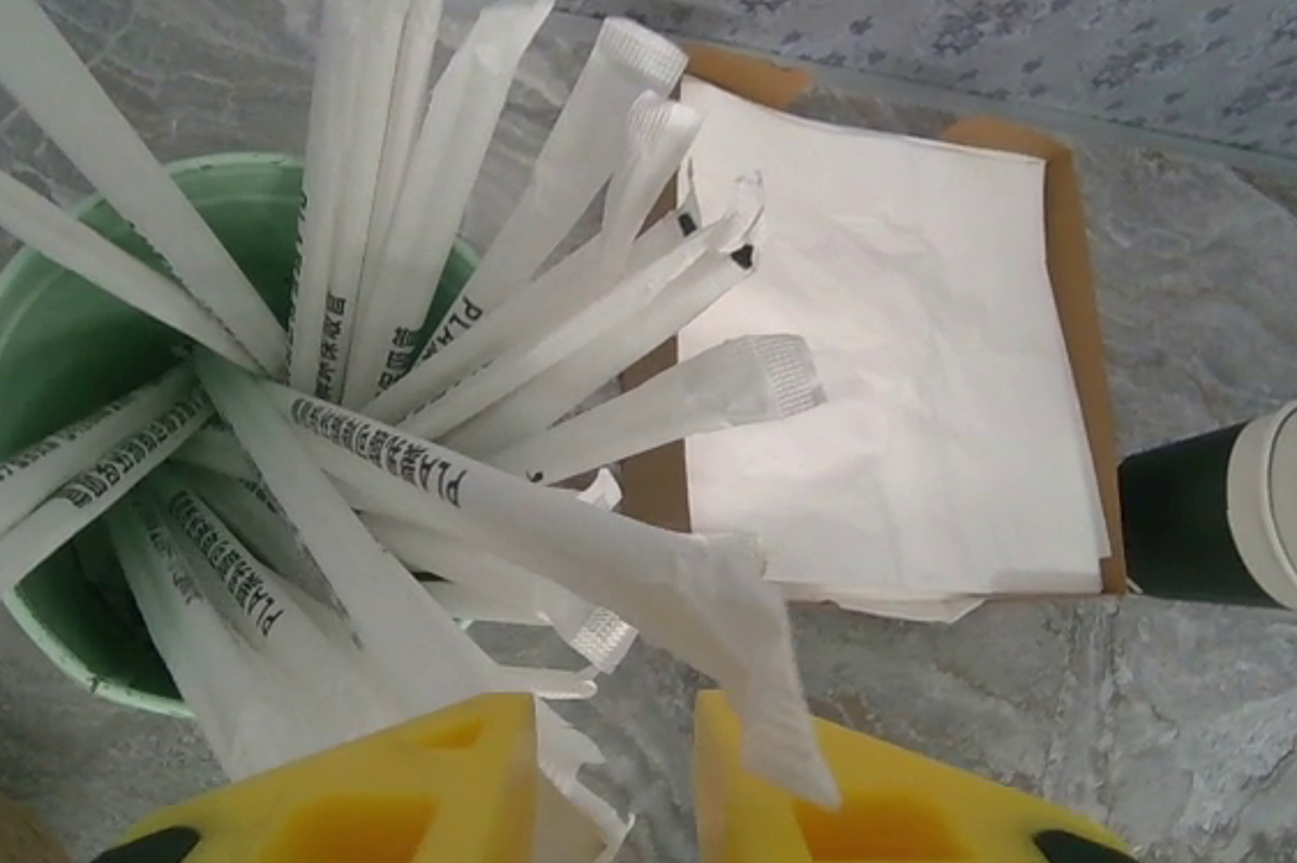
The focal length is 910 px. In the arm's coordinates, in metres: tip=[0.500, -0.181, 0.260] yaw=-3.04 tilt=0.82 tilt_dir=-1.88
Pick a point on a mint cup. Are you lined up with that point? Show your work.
Mint cup: at (26, 354)
Spot straight below the gripper: (338, 688)
Error right in the image: about -0.080 m
Error up in the image: about 0.063 m
Image right, in the arm's axes = (cos(yaw), sin(yaw)) = (cos(-3.04), sin(-3.04)) = (-0.995, -0.101)
Image up, in the arm's axes = (-sin(yaw), cos(yaw)) = (0.101, -0.995)
Move = error right * image right + error up * image up = -0.080 * (-0.995, -0.101) + 0.063 * (0.101, -0.995) = (0.086, -0.055) m
Target = tip + move = (0.500, -0.181) + (0.086, -0.055) = (0.586, -0.236) m
Length of the move = sqrt(0.086^2 + (-0.055)^2) = 0.102 m
Lined up (within 0.02 m)? 0.102 >= 0.02, so no
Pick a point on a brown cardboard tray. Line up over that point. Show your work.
Brown cardboard tray: at (1078, 308)
Spot straight below the gripper: (338, 688)
Error right in the image: about 0.309 m
Error up in the image: about 0.165 m
Image right, in the arm's axes = (cos(yaw), sin(yaw)) = (cos(-3.04), sin(-3.04)) = (-0.995, -0.101)
Image up, in the arm's axes = (-sin(yaw), cos(yaw)) = (0.101, -0.995)
Move = error right * image right + error up * image up = 0.309 * (-0.995, -0.101) + 0.165 * (0.101, -0.995) = (-0.291, -0.195) m
Target = tip + move = (0.500, -0.181) + (-0.291, -0.195) = (0.209, -0.376) m
Length of the move = sqrt((-0.291)^2 + (-0.195)^2) = 0.350 m
Lined up before moving (within 0.02 m)? 0.350 >= 0.02, so no
